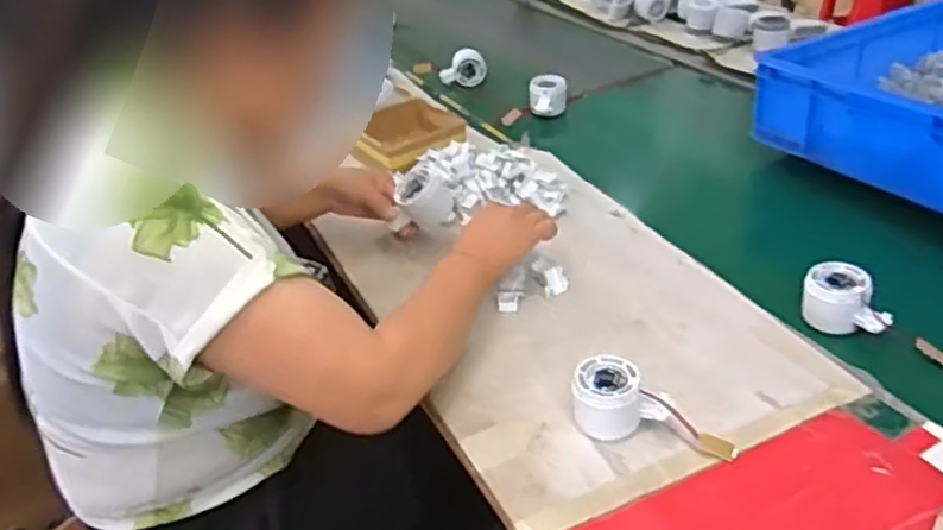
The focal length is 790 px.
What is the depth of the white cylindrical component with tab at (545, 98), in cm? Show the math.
Opposite edges: (547, 73), (547, 117)
True size ≈ 7.3 cm
Apparent size = 117 - 73 = 44 px
Depth = focal length · true size / apparent size = 790 · 7.3 / 44 = 131.1 cm
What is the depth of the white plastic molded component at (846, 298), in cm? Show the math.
Opposite edges: (801, 315), (893, 315)
True size ≈ 9.2 cm
Apparent size = 893 - 801 = 92 px
Depth = focal length · true size / apparent size = 790 · 9.2 / 92 = 79.0 cm
